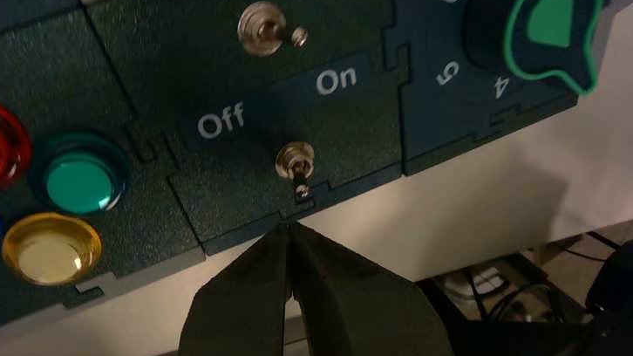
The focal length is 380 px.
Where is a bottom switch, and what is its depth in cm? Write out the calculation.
Pixel: (296, 162)
Edges: (275, 162), (313, 172)
Apparent size = sqrt((313 - 275)**2 + (172 - 162)**2) = 39 px
True size ~ 1.6 cm
Distance = focal length * true size / apparent size = 380 * 1.6 / 39 = 15.6 cm
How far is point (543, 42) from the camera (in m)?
0.137
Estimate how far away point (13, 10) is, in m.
0.104
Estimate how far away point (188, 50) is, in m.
0.123
